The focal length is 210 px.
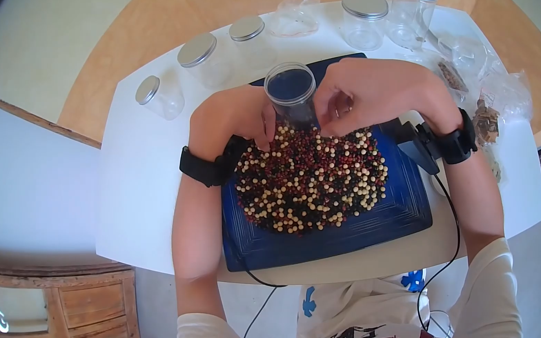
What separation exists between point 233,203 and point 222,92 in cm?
17.0

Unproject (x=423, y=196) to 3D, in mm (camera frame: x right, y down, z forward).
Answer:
(213, 37, 239)

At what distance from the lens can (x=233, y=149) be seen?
269 mm

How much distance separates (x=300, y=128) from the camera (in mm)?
321

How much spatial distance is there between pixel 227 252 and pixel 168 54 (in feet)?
1.96

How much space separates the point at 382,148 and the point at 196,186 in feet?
0.85

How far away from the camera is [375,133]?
0.948 ft

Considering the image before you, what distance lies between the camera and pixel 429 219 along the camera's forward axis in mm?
230

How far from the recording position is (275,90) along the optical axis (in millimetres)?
290

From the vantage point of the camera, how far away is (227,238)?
0.31 metres

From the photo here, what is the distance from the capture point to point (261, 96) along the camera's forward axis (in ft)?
0.85

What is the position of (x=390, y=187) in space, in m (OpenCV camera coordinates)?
(0.170, 0.025, 0.267)

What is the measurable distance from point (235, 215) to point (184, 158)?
0.435 ft

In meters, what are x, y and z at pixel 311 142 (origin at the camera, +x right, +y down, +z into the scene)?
(0.060, -0.039, 0.309)

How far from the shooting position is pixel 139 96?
0.35 meters

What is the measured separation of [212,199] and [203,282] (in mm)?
129

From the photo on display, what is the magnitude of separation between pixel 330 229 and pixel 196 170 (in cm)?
19.3

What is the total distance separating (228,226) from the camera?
12.41 inches
